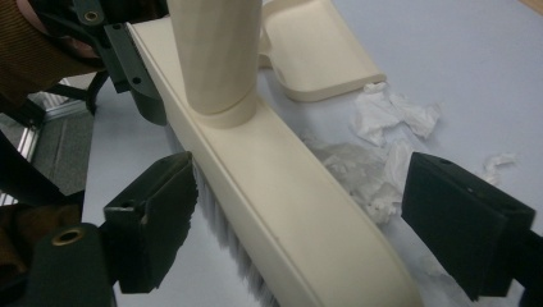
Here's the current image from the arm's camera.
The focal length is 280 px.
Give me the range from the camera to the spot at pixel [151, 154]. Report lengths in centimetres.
27.7 centimetres.

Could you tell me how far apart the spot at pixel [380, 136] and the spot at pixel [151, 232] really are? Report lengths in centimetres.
21.9 centimetres.

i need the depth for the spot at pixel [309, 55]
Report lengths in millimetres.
313 millimetres.

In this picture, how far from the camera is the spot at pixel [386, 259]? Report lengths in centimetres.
8.0 centimetres.

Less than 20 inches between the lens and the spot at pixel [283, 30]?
Yes.

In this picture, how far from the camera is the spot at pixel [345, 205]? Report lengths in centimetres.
8.8 centimetres.

